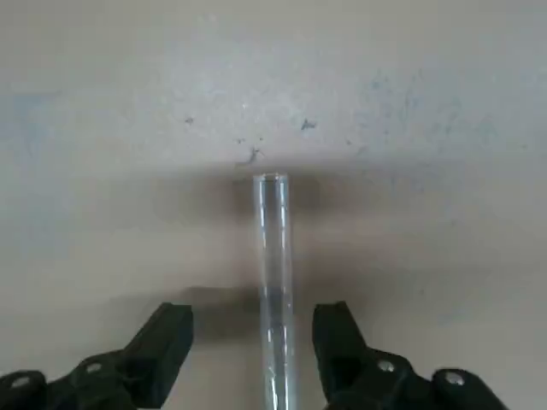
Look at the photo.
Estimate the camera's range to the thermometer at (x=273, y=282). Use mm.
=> Maybe 174 millimeters.
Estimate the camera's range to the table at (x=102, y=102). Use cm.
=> Depth: 16.0 centimeters.
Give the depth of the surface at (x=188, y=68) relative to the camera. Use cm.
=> Close to 15.8 centimeters.
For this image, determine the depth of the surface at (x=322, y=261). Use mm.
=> Its depth is about 175 millimeters.
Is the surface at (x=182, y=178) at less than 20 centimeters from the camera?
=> Yes.
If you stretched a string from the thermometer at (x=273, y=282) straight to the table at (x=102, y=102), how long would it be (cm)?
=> roughly 12.4 centimeters
